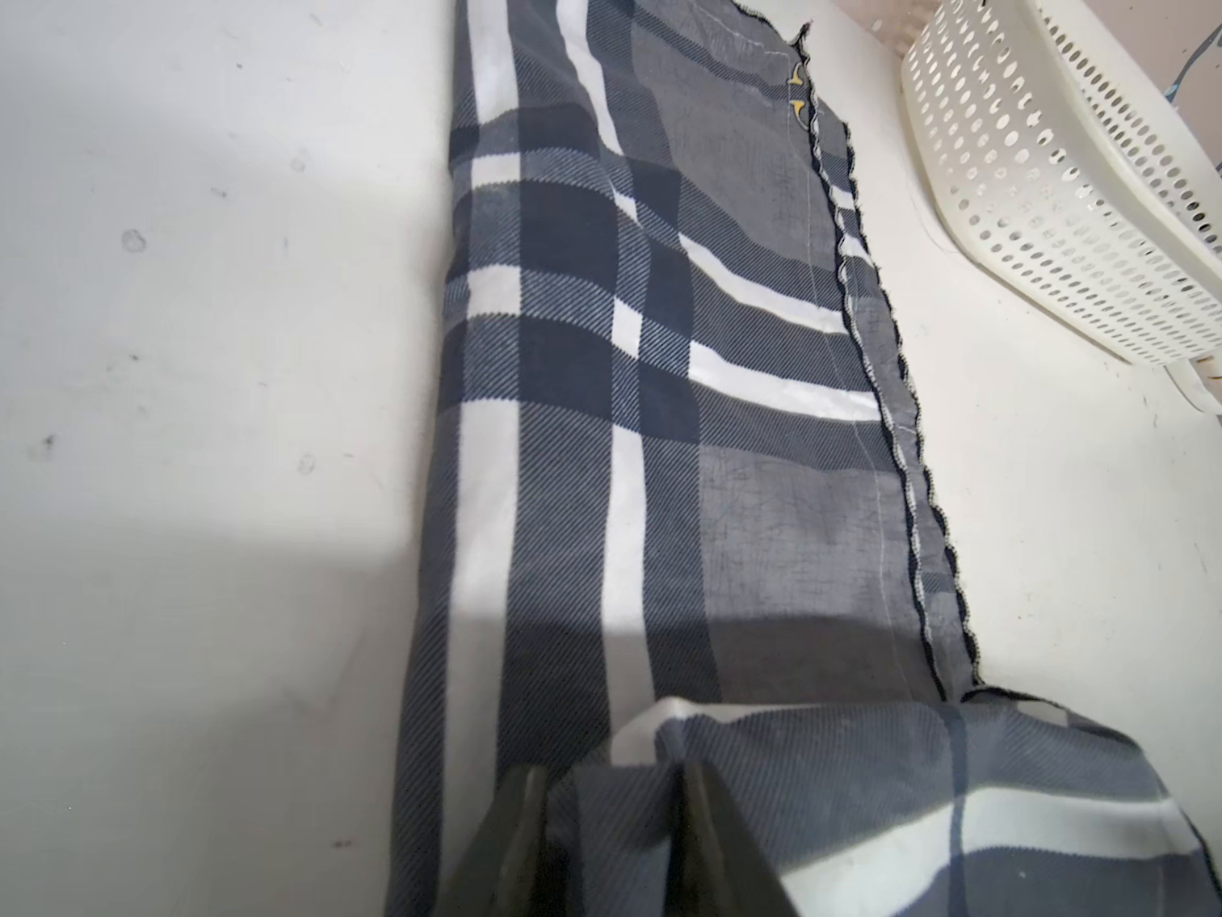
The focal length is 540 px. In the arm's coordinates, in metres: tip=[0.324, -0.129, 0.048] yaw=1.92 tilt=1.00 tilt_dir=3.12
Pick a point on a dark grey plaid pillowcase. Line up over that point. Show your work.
Dark grey plaid pillowcase: at (682, 530)
Where the gripper would land: (618, 781)
Gap right in the image ≈ 0.033 m
Gap up in the image ≈ 0.056 m
Image right, in the arm's axes = (cos(yaw), sin(yaw)) = (cos(1.92), sin(1.92)) = (-0.342, 0.940)
Image up, in the arm's axes = (-sin(yaw), cos(yaw)) = (-0.940, -0.342)
Move = gap right × image right + gap up × image up = 0.033 × (-0.342, 0.940) + 0.056 × (-0.940, -0.342) = (-0.064, 0.012) m
New position = tip + move = (0.324, -0.129) + (-0.064, 0.012) = (0.260, -0.117) m
Distance to move = √((-0.064)² + 0.012²) = 0.065 m
Lined up to begin with (within 0.02 m)? 0.065 ≥ 0.02, so no
